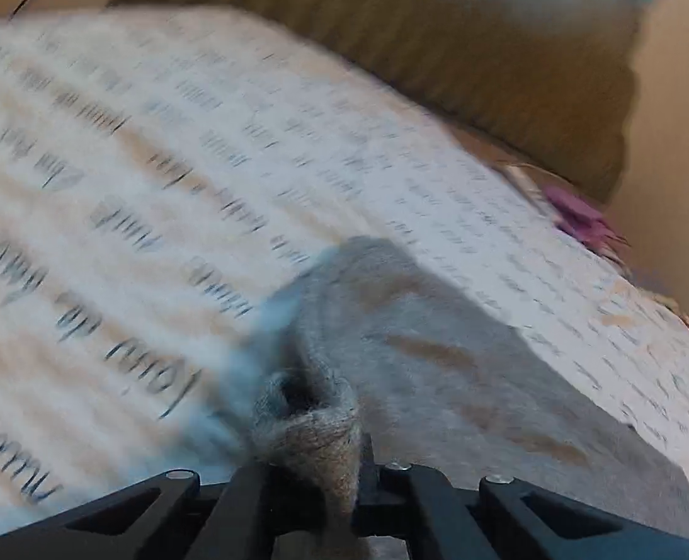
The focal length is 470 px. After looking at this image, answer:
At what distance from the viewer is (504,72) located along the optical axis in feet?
4.035

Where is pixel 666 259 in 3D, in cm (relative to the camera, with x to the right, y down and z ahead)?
(148.4, -13.9, 181.4)

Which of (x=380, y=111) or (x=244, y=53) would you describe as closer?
(x=244, y=53)

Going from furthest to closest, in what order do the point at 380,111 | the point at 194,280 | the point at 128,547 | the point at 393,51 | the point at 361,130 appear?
the point at 393,51 > the point at 380,111 > the point at 361,130 > the point at 194,280 > the point at 128,547

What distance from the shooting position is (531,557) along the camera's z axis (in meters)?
0.065

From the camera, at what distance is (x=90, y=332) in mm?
180

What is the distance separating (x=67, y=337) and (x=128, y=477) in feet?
0.217

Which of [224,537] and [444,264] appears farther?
[444,264]

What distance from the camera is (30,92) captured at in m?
0.279

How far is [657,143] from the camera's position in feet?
6.198

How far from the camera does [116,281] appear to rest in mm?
207

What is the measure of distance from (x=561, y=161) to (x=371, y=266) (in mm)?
1646

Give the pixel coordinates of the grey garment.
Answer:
(313, 416)

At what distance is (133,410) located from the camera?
166mm

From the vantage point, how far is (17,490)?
0.388ft

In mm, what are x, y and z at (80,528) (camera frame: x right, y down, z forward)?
(-49, 44, 67)

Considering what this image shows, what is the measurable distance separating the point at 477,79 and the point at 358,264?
1135mm

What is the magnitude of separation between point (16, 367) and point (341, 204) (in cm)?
27.9
